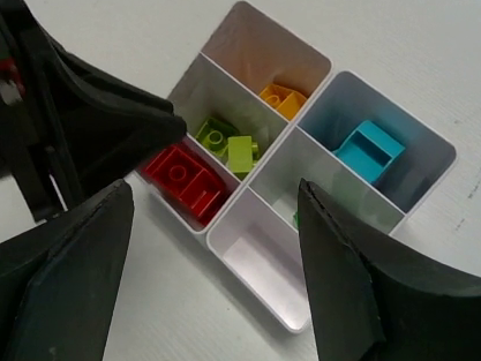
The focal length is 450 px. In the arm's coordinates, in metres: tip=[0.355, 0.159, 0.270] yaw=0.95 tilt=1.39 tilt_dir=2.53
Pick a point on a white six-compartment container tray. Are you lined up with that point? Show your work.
White six-compartment container tray: pixel (249, 53)
Going straight down, the gripper lands at: (249, 309)
Gap right in the image ≈ 0.007 m
Gap up in the image ≈ 0.197 m
Image right, in the arm's axes = (cos(yaw), sin(yaw)) = (cos(0.95), sin(0.95)) = (0.582, 0.813)
Image up, in the arm's axes = (-sin(yaw), cos(yaw)) = (-0.813, 0.582)
Move = gap right · image right + gap up · image up = 0.007 · (0.582, 0.813) + 0.197 · (-0.813, 0.582) = (-0.156, 0.120) m
Goal = tip + move = (0.355, 0.159) + (-0.156, 0.120) = (0.199, 0.279) m
Length of the move = √((-0.156)² + 0.120²) = 0.197 m
Lined up (within 0.02 m)? 0.197 ≥ 0.02, so no
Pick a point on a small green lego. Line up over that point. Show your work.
Small green lego: pixel (213, 134)
Going straight down, the gripper lands at: (249, 309)
Gap right in the image ≈ -0.030 m
Gap up in the image ≈ 0.150 m
Image right, in the arm's axes = (cos(yaw), sin(yaw)) = (cos(0.95), sin(0.95)) = (0.582, 0.813)
Image up, in the arm's axes = (-sin(yaw), cos(yaw)) = (-0.813, 0.582)
Move = gap right · image right + gap up · image up = -0.030 · (0.582, 0.813) + 0.150 · (-0.813, 0.582) = (-0.139, 0.063) m
Goal = tip + move = (0.355, 0.159) + (-0.139, 0.063) = (0.216, 0.222) m
Length of the move = √((-0.139)² + 0.063²) = 0.153 m
Already lined up (within 0.02 m)? 0.153 ≥ 0.02, so no
